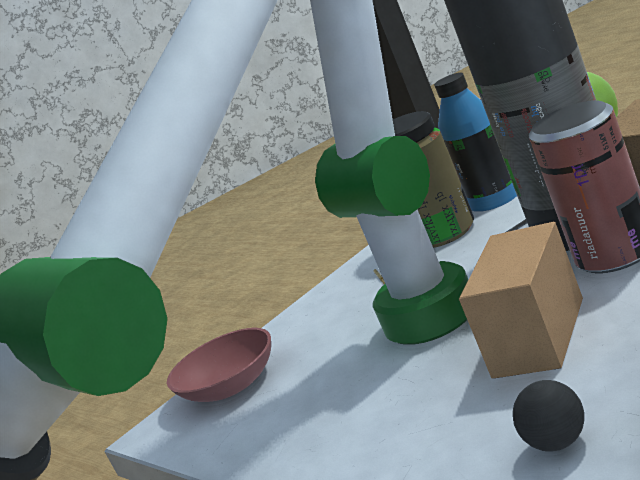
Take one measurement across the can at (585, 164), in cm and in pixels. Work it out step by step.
Actual span ≈ 13.2 cm
Opposite edges: (566, 107), (620, 269)
Apparent span = √((620 − 566)² + (269 − 107)²) = 171 px
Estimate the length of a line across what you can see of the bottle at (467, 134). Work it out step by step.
Actual span ≈ 13.6 cm
Opposite edges: (446, 77), (495, 207)
Apparent span = √((495 − 446)² + (207 − 77)²) = 139 px
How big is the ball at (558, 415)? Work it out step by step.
Actual span ≈ 4.2 cm
Opposite edges: (513, 415), (584, 415)
Apparent span = 584 − 513 = 71 px
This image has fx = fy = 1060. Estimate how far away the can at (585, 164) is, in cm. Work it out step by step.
Distance from the camera = focal length × actual span ÷ apparent span = 1060 × 13.2 ÷ 171 = 81.8 cm
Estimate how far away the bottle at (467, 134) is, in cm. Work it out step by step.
Distance from the camera = focal length × actual span ÷ apparent span = 1060 × 13.6 ÷ 139 = 103.7 cm
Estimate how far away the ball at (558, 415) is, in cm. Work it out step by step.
Distance from the camera = focal length × actual span ÷ apparent span = 1060 × 4.2 ÷ 71 = 62.7 cm
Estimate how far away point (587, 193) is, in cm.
79.8
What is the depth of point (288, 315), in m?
1.01
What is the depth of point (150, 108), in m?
0.56
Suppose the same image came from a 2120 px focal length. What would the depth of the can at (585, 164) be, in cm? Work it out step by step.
Distance from the camera = focal length × actual span ÷ apparent span = 2120 × 13.2 ÷ 171 = 163.6 cm
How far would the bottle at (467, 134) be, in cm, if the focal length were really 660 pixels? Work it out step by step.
Distance from the camera = focal length × actual span ÷ apparent span = 660 × 13.6 ÷ 139 = 64.6 cm
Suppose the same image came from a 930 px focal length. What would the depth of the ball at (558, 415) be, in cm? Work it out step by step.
Distance from the camera = focal length × actual span ÷ apparent span = 930 × 4.2 ÷ 71 = 55.0 cm
